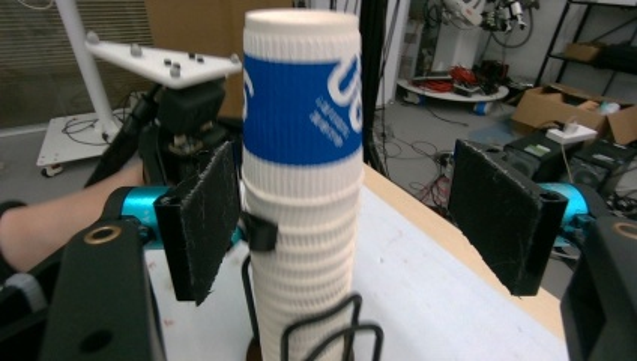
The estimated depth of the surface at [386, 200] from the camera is 0.565 m.
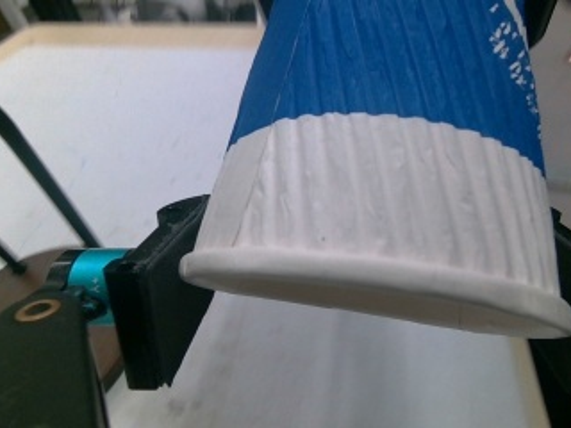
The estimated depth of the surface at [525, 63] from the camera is 0.070 m.
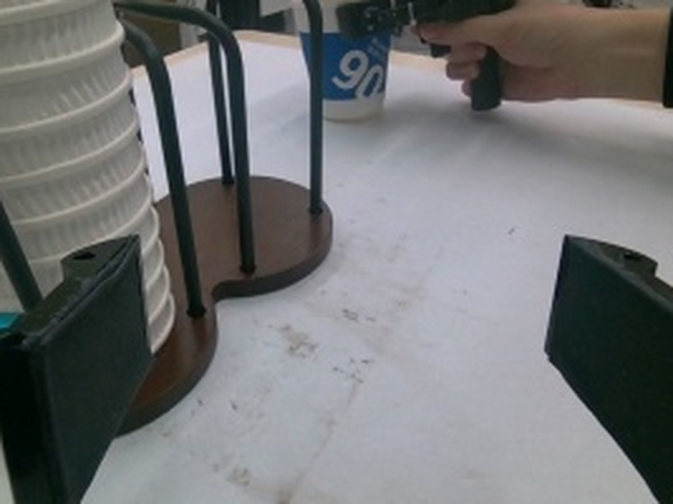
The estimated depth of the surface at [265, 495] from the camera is 0.185 m.
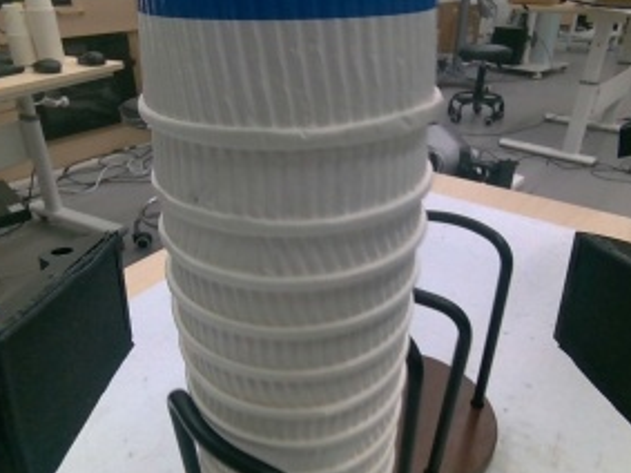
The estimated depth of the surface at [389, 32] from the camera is 0.100 m.
